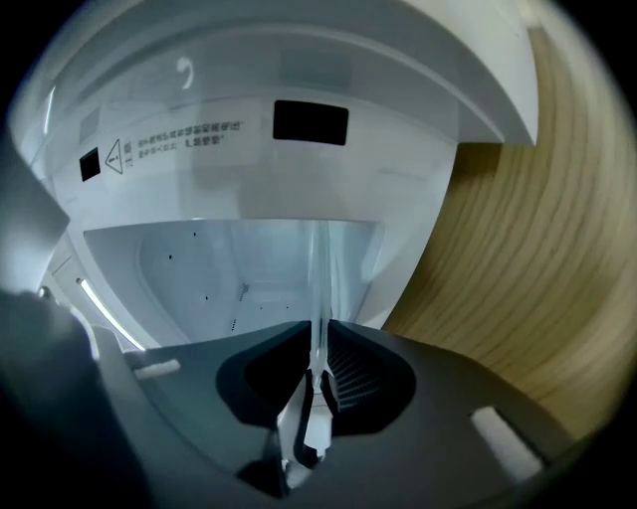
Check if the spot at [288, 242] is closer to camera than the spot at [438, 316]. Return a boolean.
False
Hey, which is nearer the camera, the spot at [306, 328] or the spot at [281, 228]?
spot at [306, 328]
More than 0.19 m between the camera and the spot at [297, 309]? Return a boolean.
True
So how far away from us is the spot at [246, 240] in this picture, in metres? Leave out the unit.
0.302
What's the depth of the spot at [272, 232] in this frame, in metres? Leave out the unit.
0.306
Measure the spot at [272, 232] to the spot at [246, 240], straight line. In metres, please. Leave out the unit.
0.059
